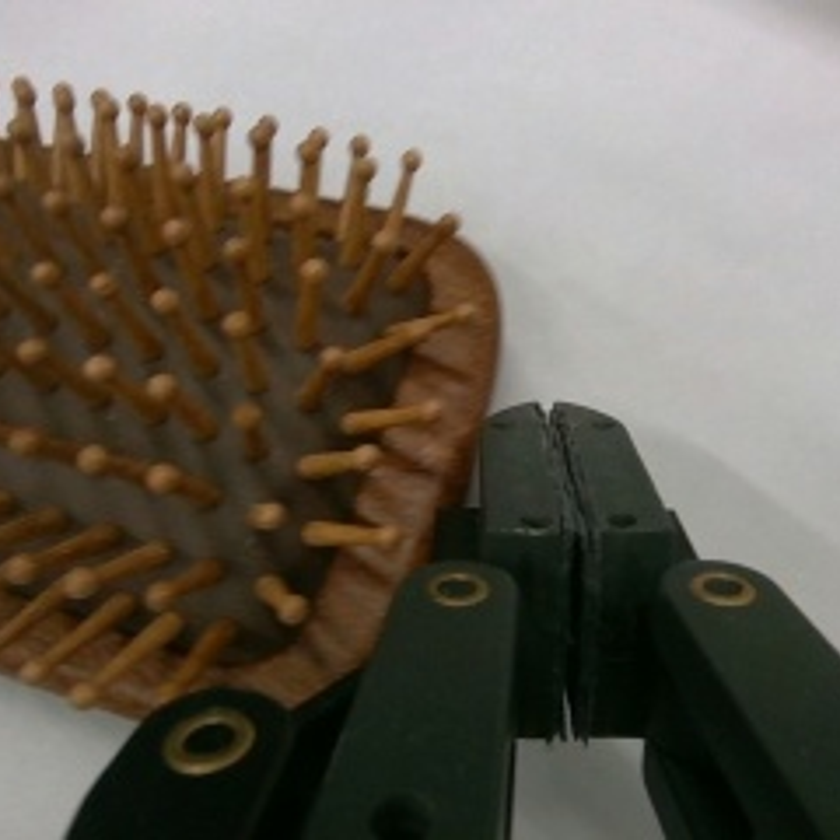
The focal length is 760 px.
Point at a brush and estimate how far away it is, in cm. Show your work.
Pixel: (1, 271)
Edges: (53, 686), (139, 97)
Apparent span = sqrt((139 - 53)**2 + (686 - 97)**2) = 595 px
Physical span ~ 7.3 cm
Distance = focal length * physical span / apparent span = 760 * 7.3 / 595 = 9.3 cm
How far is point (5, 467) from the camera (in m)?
0.096
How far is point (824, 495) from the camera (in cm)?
11.4
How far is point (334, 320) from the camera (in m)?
0.101
